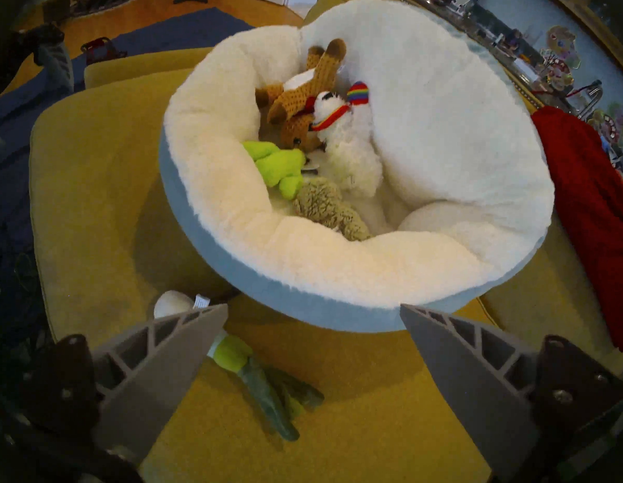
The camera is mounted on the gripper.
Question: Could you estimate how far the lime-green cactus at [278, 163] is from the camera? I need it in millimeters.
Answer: roughly 340 mm

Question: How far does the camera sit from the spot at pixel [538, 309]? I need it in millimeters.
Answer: roughly 443 mm

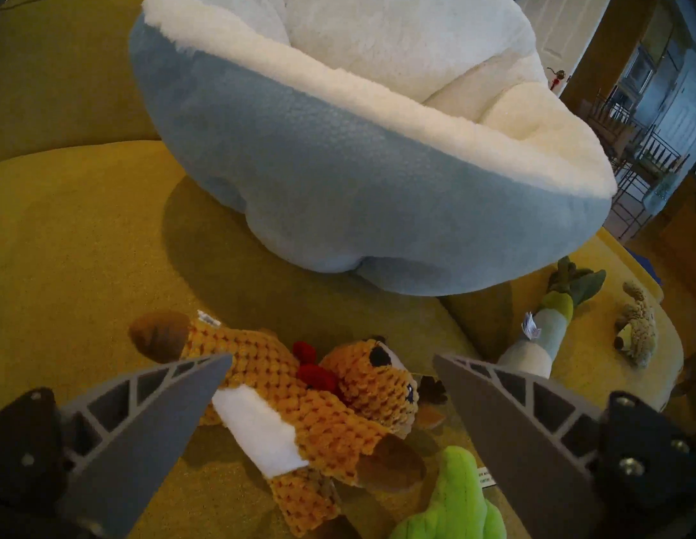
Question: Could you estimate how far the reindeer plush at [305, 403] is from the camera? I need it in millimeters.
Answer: roughly 153 mm

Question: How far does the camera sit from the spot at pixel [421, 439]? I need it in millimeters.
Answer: roughly 228 mm

